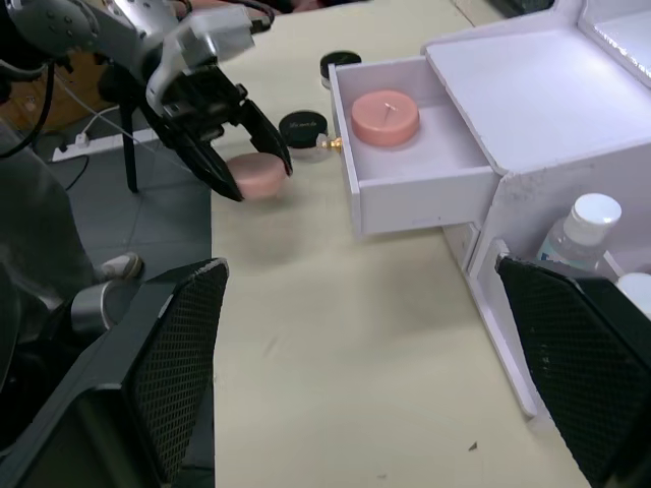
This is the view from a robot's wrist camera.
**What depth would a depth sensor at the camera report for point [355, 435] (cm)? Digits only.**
25.4

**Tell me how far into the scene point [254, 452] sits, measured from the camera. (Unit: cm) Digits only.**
25.1

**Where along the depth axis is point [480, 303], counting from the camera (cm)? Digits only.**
29.6

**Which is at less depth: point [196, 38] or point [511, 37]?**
point [196, 38]

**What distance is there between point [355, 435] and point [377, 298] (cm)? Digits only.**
10.2

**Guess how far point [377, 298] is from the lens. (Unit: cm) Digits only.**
31.3

